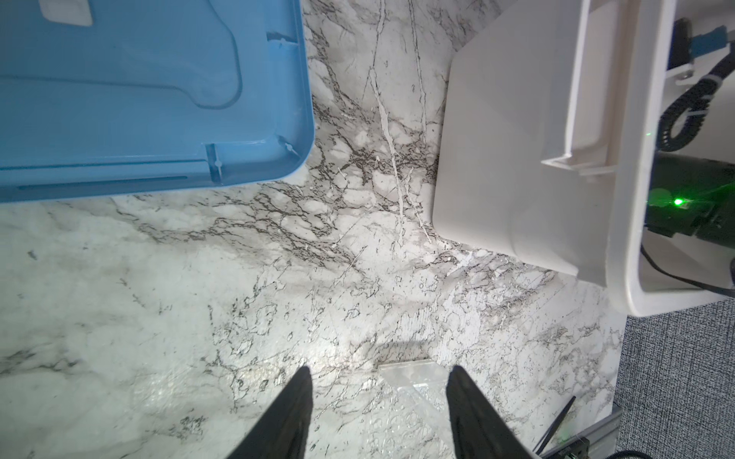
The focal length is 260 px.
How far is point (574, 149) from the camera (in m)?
0.143
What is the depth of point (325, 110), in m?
0.214
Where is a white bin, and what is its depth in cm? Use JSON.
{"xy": [555, 98], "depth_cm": 13.2}
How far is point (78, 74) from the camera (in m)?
0.140
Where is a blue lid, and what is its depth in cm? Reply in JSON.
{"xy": [154, 94], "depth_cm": 15.5}
